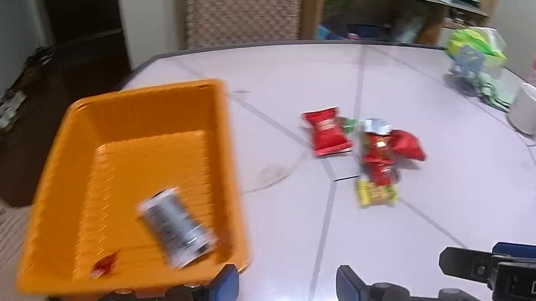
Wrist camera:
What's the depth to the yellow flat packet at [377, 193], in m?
approximately 0.362 metres
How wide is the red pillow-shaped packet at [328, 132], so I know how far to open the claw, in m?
approximately 0.045 metres
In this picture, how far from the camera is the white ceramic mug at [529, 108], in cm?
approximately 47.4 centimetres
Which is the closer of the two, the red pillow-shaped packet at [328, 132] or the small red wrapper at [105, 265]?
the small red wrapper
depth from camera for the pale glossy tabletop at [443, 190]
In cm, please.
approximately 39.3 centimetres
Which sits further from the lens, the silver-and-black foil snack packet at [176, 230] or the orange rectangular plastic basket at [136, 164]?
the orange rectangular plastic basket
